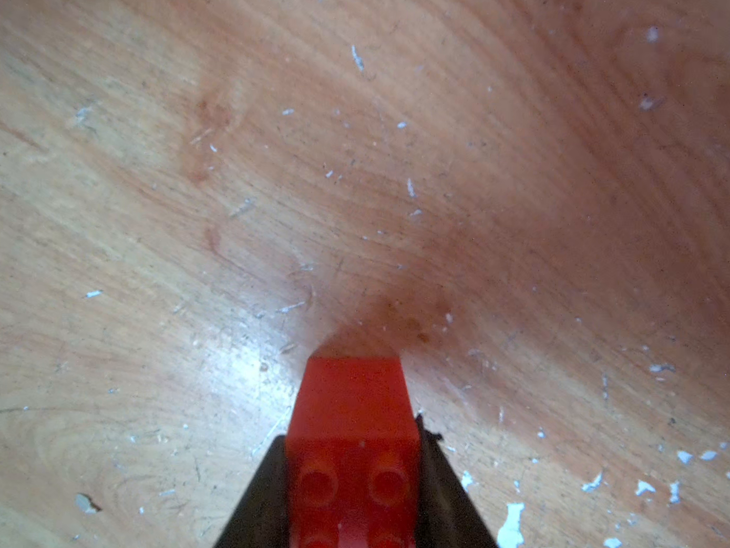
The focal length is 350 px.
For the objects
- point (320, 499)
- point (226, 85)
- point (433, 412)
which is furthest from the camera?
point (433, 412)

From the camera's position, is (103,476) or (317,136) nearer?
(317,136)

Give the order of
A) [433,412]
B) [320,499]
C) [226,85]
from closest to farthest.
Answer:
1. [320,499]
2. [226,85]
3. [433,412]

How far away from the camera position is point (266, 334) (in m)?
0.12

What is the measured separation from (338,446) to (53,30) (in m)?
0.13

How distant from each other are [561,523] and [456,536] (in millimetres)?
95

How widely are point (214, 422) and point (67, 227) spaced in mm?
75

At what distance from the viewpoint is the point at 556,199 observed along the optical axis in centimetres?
10.7

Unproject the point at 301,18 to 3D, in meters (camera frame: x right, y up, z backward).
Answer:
(-0.018, 0.067, -0.096)

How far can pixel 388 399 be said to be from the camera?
0.10 m

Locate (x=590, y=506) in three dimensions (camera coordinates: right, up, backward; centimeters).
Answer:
(7.8, -7.5, -13.0)

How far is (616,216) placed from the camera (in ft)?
0.36

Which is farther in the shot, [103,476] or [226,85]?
[103,476]

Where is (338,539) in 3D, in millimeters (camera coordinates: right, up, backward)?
(-6, -54, -82)

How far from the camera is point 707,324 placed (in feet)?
0.38

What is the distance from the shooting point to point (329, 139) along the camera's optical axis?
0.337ft

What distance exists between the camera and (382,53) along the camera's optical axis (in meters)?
0.10

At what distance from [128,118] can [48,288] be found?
59 millimetres

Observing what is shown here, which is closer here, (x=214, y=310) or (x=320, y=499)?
(x=320, y=499)

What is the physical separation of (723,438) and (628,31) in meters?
0.13

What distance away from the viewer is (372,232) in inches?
4.29

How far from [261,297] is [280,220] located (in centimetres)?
2.4

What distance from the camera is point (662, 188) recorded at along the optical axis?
0.11m
